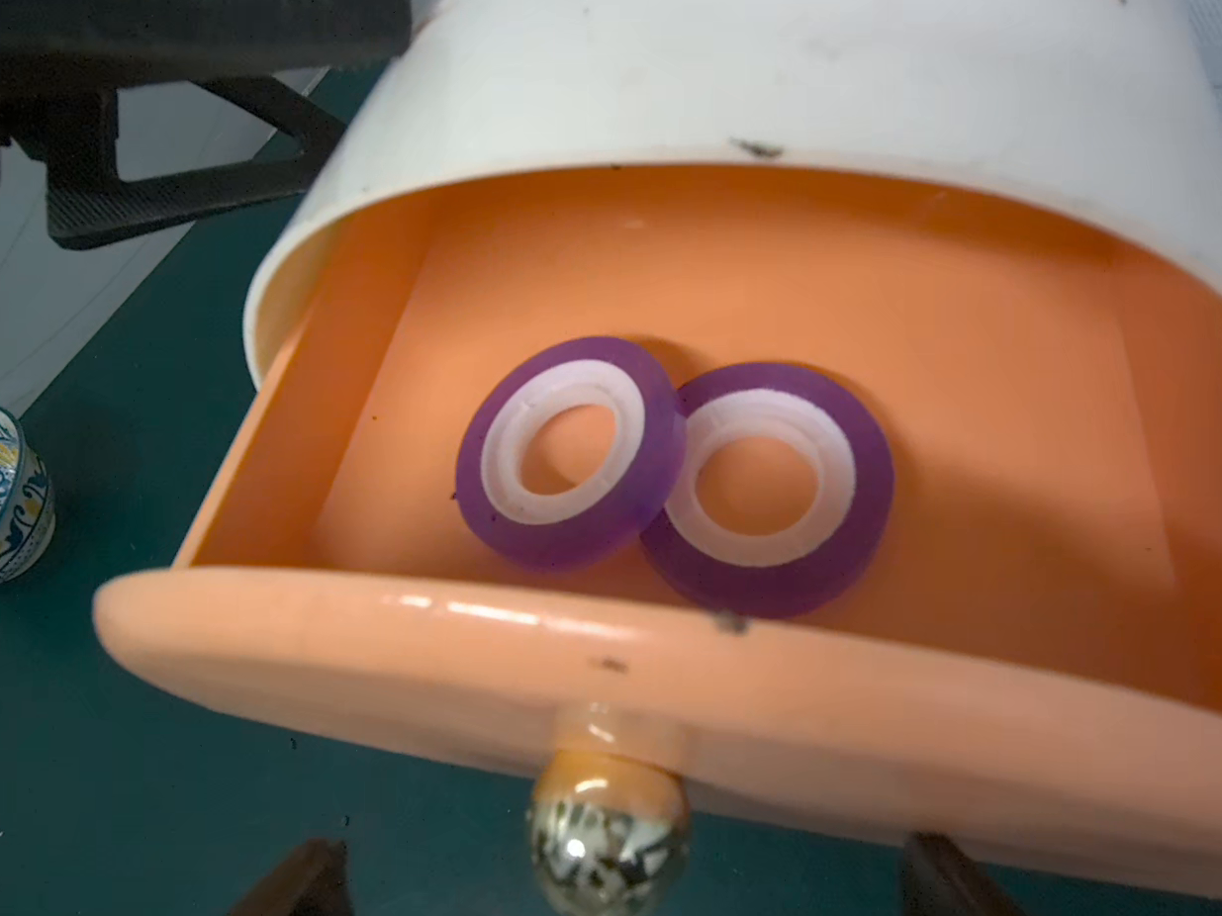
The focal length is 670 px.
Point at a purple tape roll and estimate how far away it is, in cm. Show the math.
Position in the image: (563, 530)
Edges: (488, 543), (659, 364)
Size in the image = √((659 − 488)² + (543 − 364)²) = 248 px
Actual size ≈ 4.8 cm
Distance from the camera = focal length × actual size / size in the image = 670 × 4.8 / 248 = 13.0 cm
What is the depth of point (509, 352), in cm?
16.4
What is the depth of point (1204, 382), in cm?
11.5
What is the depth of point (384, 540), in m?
0.15
